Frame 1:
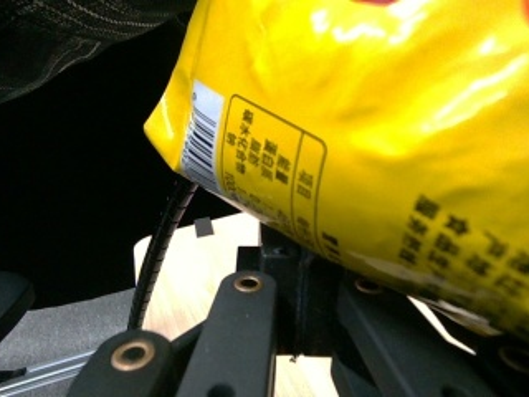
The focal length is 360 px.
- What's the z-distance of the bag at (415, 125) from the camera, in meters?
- Approx. 0.053 metres.
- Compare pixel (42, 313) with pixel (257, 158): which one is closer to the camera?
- Pixel (257, 158).
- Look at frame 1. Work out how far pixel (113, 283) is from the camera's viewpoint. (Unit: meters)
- Approx. 1.068 metres.
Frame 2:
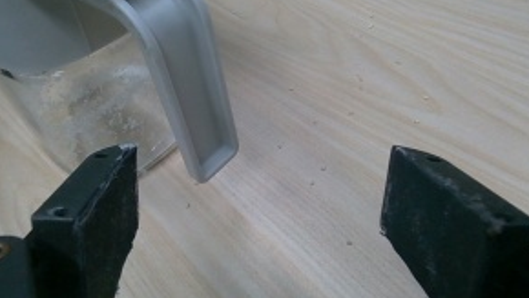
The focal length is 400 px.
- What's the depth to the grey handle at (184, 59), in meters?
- Approx. 0.114 metres.
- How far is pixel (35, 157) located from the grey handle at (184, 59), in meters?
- Approx. 0.118 metres.
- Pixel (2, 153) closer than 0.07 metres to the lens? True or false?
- False.
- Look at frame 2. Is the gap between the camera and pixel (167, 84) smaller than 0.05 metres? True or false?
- False.
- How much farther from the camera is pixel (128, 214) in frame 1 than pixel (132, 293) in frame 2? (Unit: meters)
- 0.800 metres.
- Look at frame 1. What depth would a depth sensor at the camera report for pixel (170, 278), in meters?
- Approx. 0.358 metres.
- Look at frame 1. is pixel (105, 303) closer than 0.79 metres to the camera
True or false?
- False.
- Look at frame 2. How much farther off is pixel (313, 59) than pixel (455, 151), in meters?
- Approx. 0.043 metres.
